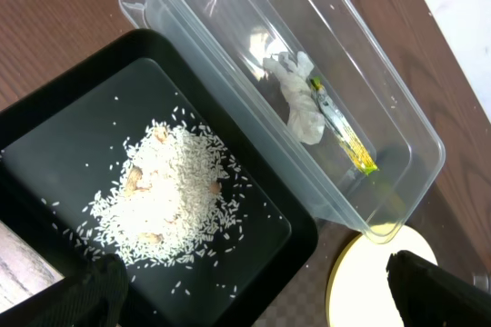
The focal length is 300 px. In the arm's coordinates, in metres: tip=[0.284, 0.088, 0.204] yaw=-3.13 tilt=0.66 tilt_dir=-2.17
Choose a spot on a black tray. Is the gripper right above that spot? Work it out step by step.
Black tray: pixel (55, 133)
Where the gripper would land: (165, 211)
Error right in the image ≈ -0.094 m
Error up in the image ≈ 0.070 m
Image right, in the arm's axes = (cos(yaw), sin(yaw)) = (cos(-3.13), sin(-3.13)) = (-1.000, -0.012)
Image up, in the arm's axes = (-sin(yaw), cos(yaw)) = (0.012, -1.000)
Move = error right × image right + error up × image up = -0.094 × (-1.000, -0.012) + 0.070 × (0.012, -1.000) = (0.095, -0.069) m
Target = tip + move = (0.284, 0.088) + (0.095, -0.069) = (0.379, 0.019) m
Length of the move = √(0.095² + (-0.069)²) = 0.117 m
Lined up (within 0.02 m)? 0.117 ≥ 0.02, so no
